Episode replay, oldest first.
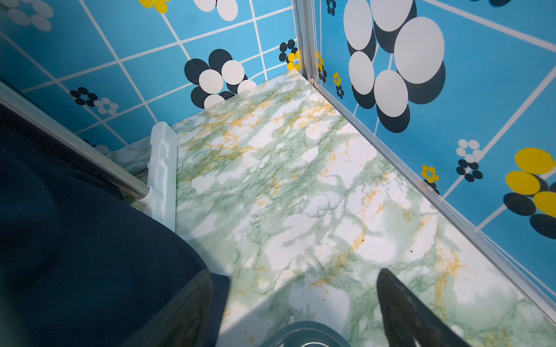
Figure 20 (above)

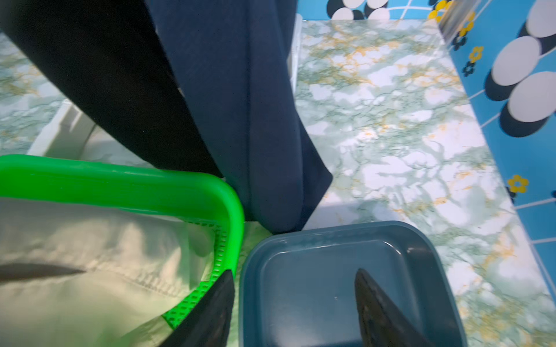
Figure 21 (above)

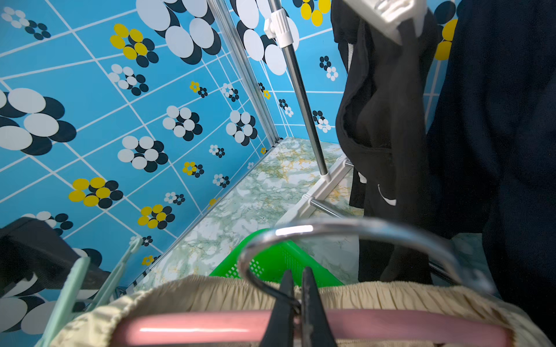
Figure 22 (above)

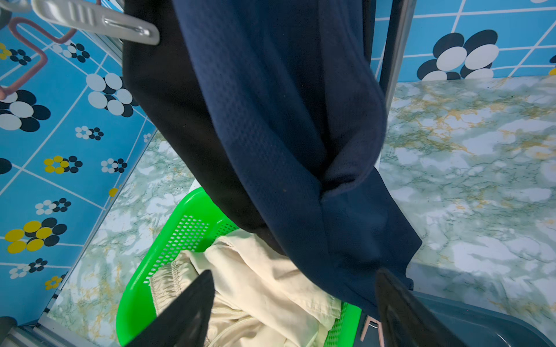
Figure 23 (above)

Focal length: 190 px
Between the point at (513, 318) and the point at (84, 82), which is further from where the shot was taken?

In this photo, of the point at (84, 82) and the point at (513, 318), the more distant one is the point at (84, 82).

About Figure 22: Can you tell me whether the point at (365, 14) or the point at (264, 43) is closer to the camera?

Comparing the point at (365, 14) and the point at (264, 43), the smaller distance from the camera belongs to the point at (365, 14).

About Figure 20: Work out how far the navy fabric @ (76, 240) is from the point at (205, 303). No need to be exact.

Going straight from the navy fabric @ (76, 240) to the point at (205, 303) covers 184 mm.

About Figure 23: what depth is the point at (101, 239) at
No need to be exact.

The point at (101, 239) appears at a camera distance of 533 mm.

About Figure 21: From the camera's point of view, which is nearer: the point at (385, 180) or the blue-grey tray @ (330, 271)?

Depth-wise, of the point at (385, 180) and the blue-grey tray @ (330, 271), the nearer is the blue-grey tray @ (330, 271).

